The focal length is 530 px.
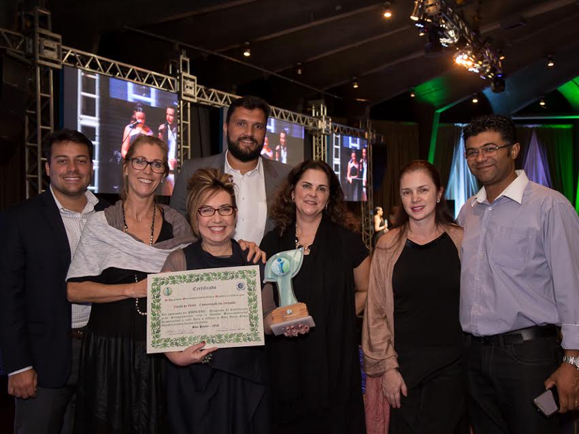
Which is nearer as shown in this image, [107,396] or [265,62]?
[107,396]

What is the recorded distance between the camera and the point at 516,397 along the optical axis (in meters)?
2.29

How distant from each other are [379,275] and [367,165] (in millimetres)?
11195

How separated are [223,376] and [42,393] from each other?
2.84 ft

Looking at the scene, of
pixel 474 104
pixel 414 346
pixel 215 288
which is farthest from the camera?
pixel 474 104

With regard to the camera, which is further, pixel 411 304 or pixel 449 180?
pixel 449 180

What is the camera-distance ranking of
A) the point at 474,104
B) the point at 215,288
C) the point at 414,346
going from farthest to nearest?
the point at 474,104 > the point at 414,346 > the point at 215,288

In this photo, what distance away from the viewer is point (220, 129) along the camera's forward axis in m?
9.17

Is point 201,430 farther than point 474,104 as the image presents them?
No

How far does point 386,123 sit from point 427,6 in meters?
8.76

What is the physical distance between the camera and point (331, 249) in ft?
8.25

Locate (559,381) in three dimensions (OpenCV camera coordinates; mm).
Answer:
(1118, 680, 2213)

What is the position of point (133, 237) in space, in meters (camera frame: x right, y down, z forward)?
(-0.65, 0.09, 2.21)

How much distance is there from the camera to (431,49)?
820 cm

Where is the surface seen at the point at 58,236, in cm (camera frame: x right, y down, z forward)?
(-103, 9, 235)

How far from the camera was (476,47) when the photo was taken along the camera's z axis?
9493 mm

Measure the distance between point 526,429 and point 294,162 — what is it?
8.54 m

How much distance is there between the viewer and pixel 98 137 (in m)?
6.57

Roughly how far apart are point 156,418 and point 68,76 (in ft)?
16.6

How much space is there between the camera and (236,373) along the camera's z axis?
2.08 metres

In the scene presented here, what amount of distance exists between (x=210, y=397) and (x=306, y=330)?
462 mm

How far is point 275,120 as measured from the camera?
9966mm

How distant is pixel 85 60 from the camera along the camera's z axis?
22.6 ft
